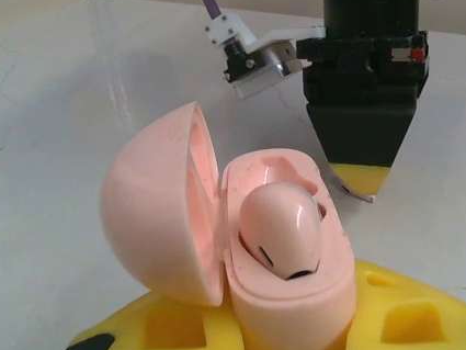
Is the measured width of the earbud above 1.1 inches? Answer yes or no.
Answer: No.
Given that the earbud won't move, must the pink charging case at (x=169, y=213) go left or right to reach it?
Answer: Right.
